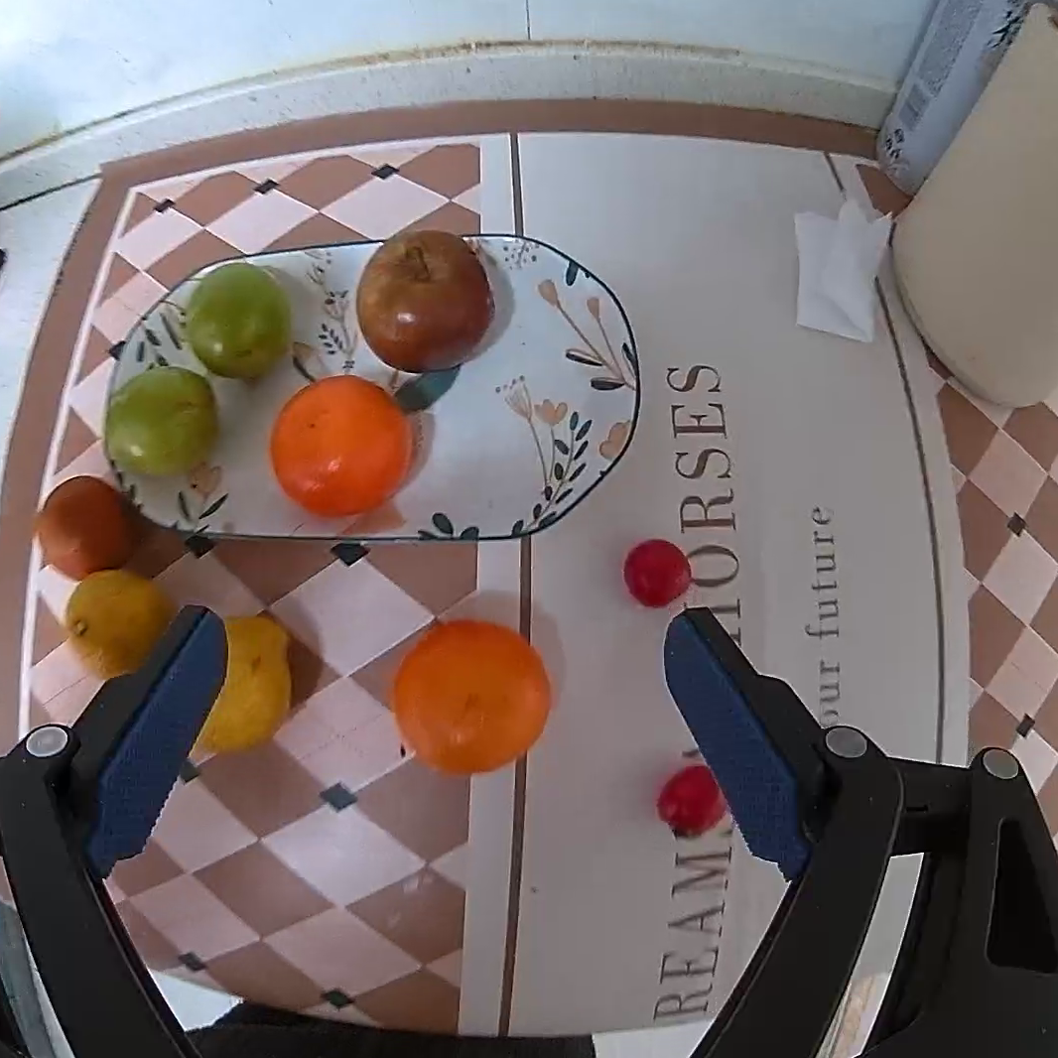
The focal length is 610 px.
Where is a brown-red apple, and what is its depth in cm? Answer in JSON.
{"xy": [426, 300], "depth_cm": 25.7}
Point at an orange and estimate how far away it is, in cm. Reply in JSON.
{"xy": [341, 444], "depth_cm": 24.5}
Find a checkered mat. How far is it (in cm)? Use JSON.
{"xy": [349, 865], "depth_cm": 23.7}
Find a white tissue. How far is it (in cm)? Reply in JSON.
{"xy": [836, 265], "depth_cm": 28.5}
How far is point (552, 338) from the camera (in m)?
0.299
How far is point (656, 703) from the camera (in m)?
0.246
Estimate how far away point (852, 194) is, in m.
0.321
